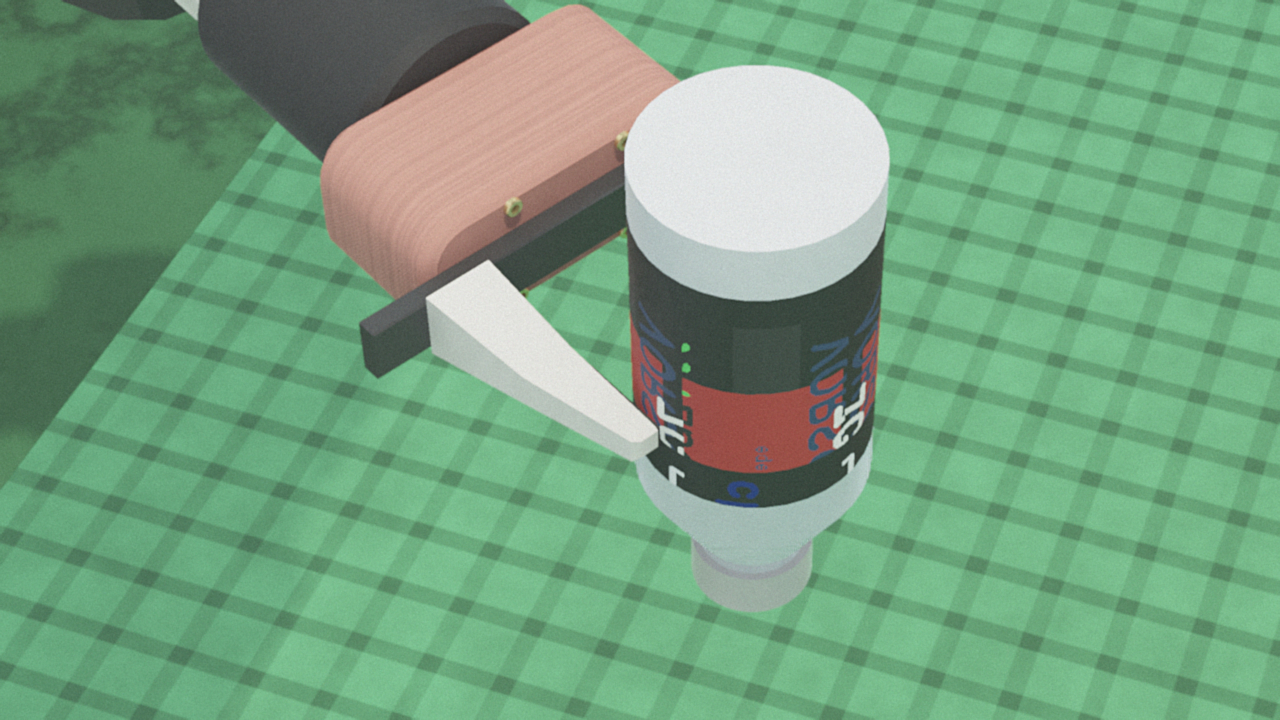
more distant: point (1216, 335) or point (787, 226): Point (1216, 335).
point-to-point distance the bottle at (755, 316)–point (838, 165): 1.4 in.
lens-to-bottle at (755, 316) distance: 24.6 in.
